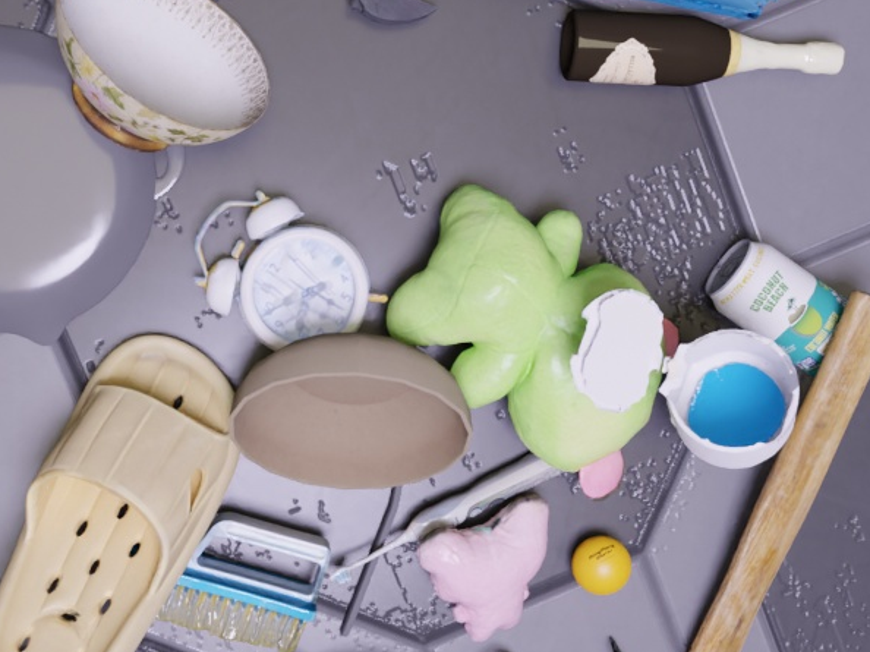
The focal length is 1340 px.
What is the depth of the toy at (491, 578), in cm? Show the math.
Opposite edges: (424, 570), (547, 505)
True size ≈ 9.4 cm
Size in the image = √((547 - 424)² + (570 - 505)²) = 139 px
Depth = focal length · true size / size in the image = 1340 · 9.4 / 139 = 90.6 cm
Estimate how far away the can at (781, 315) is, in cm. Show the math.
Opposite edges: (716, 262), (829, 340)
True size ≈ 9.2 cm
Size in the image = √((829 - 716)² + (340 - 262)²) = 137 px
Depth = focal length · true size / size in the image = 1340 · 9.2 / 137 = 90.0 cm
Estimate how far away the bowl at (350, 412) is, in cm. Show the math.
Opposite edges: (231, 413), (471, 413)
True size ≈ 15.2 cm
Size in the image = 471 - 231 = 240 px
Depth = focal length · true size / size in the image = 1340 · 15.2 / 240 = 84.9 cm
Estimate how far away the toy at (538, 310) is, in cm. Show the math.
Opposite edges: (438, 216), (654, 407)
True size ≈ 18.5 cm
Size in the image = √((654 - 438)² + (407 - 216)²) = 288 px
Depth = focal length · true size / size in the image = 1340 · 18.5 / 288 = 86.1 cm
